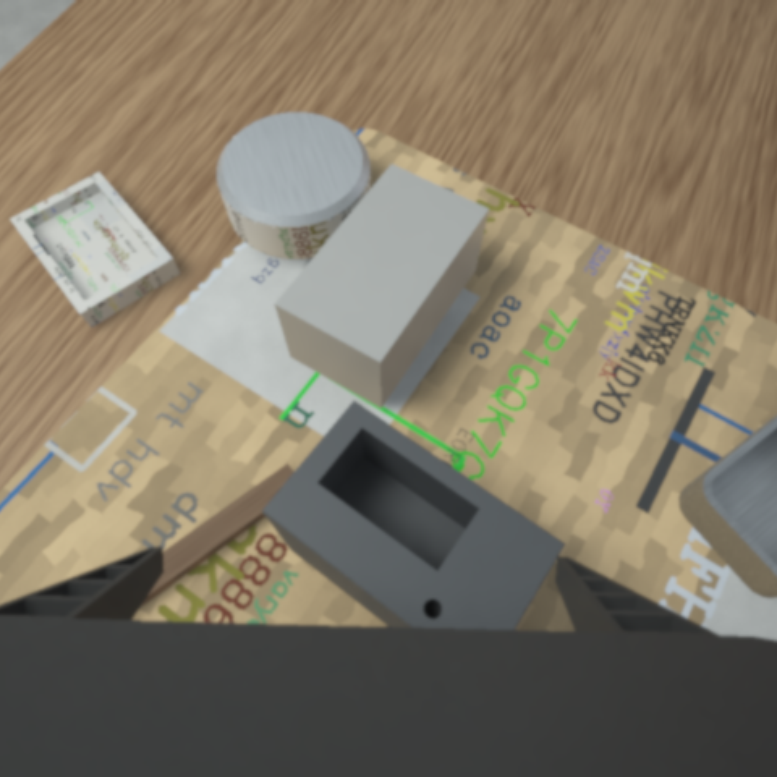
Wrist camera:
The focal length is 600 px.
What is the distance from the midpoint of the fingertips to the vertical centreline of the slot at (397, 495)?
approximately 3.4 cm
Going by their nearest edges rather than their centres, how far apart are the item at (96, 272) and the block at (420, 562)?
approximately 15.4 cm
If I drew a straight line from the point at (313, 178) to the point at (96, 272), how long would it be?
approximately 13.2 cm
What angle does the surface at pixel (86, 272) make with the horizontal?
approximately 0°
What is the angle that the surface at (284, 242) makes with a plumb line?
approximately 0°
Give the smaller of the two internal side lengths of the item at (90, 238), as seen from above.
approximately 4.5 cm
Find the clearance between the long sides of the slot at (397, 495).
approximately 2.6 cm
